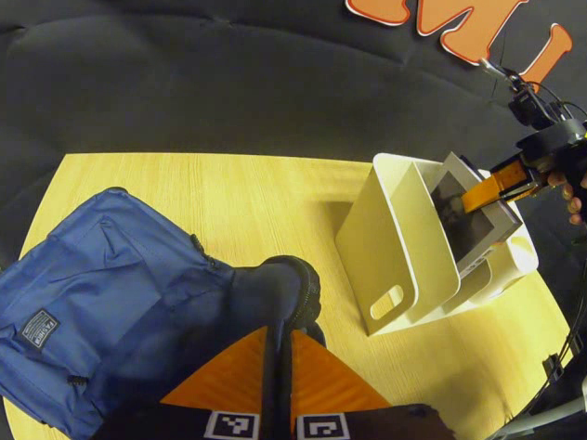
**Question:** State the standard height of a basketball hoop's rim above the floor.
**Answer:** 10 feet (about 3.05 m)

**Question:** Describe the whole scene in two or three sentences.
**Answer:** A dark blue bag lies on the left of a light wooden table, and a cream-coloured file organizer stands on the right. A handheld gripper with orange fingers is reaching in from the right to a grey-and-white item in the organizer, while another pair of orange fingers shows at the bottom of the view. Black material covers the background, with part of some large orange lettering at the top.

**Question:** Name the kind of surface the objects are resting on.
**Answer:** A light wooden table

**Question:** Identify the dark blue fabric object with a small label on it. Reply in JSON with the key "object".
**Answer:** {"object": "backpack"}

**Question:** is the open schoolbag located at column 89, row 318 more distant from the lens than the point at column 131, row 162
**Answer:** nope

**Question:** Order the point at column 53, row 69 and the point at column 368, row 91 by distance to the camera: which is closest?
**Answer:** the point at column 53, row 69

